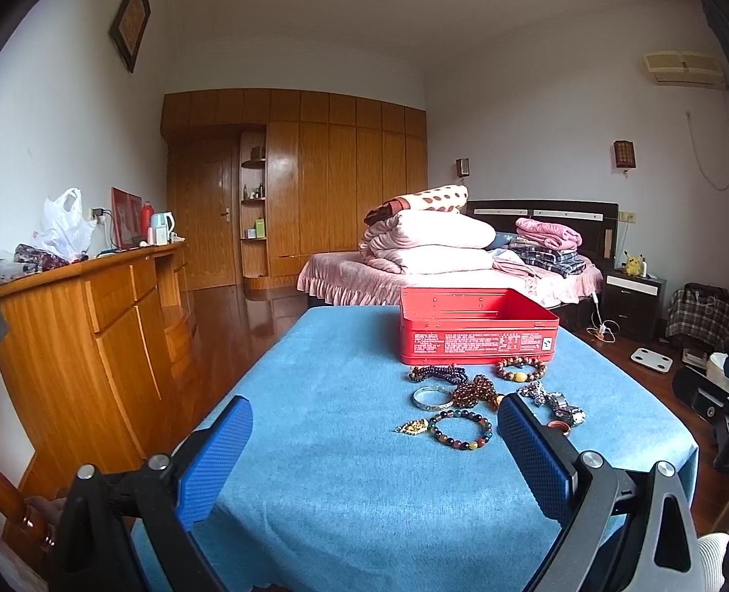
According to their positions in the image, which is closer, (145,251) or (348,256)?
(145,251)

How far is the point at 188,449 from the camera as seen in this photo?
2.75 inches

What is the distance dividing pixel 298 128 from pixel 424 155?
186.3cm

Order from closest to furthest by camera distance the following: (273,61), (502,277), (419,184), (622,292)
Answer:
(502,277) < (622,292) < (273,61) < (419,184)

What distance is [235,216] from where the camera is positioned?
362.1cm

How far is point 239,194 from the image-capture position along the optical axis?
3.42 m

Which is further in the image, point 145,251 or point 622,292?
point 622,292

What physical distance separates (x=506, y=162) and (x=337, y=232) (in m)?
2.21

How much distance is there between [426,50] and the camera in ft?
10.58

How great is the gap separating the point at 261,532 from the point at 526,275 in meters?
1.73

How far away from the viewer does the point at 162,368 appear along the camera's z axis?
112.2cm

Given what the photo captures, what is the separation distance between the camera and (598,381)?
322 millimetres

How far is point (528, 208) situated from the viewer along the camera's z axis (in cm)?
271.6

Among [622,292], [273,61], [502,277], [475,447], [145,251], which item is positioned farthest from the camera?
[273,61]

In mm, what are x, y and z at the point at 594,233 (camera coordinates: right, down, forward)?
(2008, -581, 2064)

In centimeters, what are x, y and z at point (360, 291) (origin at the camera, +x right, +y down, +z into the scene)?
(-2.2, -2.4, 165.6)

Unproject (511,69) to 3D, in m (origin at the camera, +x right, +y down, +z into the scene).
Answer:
(1.641, -2.640, 2.463)

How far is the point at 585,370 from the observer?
35.8cm

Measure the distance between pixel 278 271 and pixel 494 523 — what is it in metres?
3.60

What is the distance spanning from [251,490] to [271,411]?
0.387 feet

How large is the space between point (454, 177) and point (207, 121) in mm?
3187

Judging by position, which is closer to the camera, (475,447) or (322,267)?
(475,447)

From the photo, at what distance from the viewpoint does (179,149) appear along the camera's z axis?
310.7 cm
